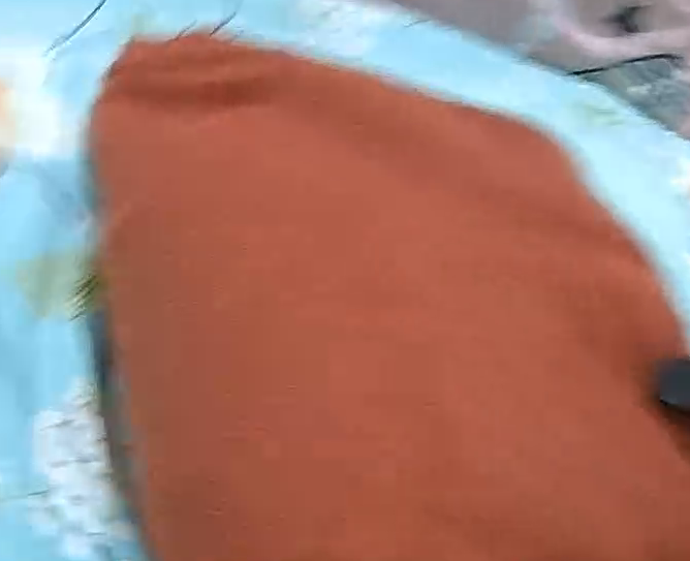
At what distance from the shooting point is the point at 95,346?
0.606 feet

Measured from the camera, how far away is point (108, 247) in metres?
0.191

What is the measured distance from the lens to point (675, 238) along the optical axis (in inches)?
17.00

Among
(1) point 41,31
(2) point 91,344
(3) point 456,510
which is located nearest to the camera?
(3) point 456,510

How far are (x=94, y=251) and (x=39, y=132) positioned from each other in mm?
62

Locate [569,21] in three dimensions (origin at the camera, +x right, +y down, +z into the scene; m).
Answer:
(0.173, -0.210, 0.451)

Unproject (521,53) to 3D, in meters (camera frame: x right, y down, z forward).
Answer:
(0.132, -0.178, 0.454)

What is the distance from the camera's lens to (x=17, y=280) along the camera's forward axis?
18.5 cm

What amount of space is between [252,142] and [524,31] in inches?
11.94

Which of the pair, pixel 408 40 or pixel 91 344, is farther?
pixel 408 40

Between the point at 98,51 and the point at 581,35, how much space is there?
1.201ft

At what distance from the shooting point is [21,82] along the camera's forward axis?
235 mm

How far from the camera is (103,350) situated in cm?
18.5

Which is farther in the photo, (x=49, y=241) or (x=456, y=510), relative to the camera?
(x=49, y=241)

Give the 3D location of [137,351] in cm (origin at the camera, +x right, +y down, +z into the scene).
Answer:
(-5.8, 1.9, 17.1)

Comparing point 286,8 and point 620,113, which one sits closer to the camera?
point 286,8

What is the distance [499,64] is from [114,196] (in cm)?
33.8

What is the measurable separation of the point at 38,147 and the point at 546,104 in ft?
1.182

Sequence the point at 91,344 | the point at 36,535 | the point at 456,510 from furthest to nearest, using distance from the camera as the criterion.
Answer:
the point at 91,344 → the point at 456,510 → the point at 36,535

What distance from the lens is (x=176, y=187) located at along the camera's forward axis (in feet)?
0.684

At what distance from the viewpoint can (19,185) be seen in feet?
0.676

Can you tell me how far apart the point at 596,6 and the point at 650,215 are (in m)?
0.174

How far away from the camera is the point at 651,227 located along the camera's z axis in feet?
1.370
